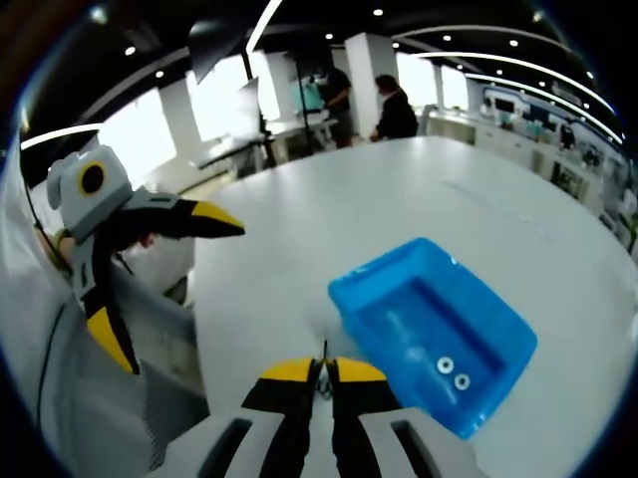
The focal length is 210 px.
* **depth of point <227, 288>:** 0.275 metres
* **camera range to point <181, 186>:** 3.368 metres
* **depth offset point <330, 226> relative to point <424, 363>:** 0.191 metres
* **distance camera to point <432, 372>:** 0.150 metres
* **estimated depth of point <453, 186>:** 0.411 metres
* **point <259, 161> distance to camera:** 1.957 metres
* **line length point <227, 288> to point <181, 186>:** 4.286 metres
* **3D distance between point <259, 161> and point <330, 226>:** 1.954 metres
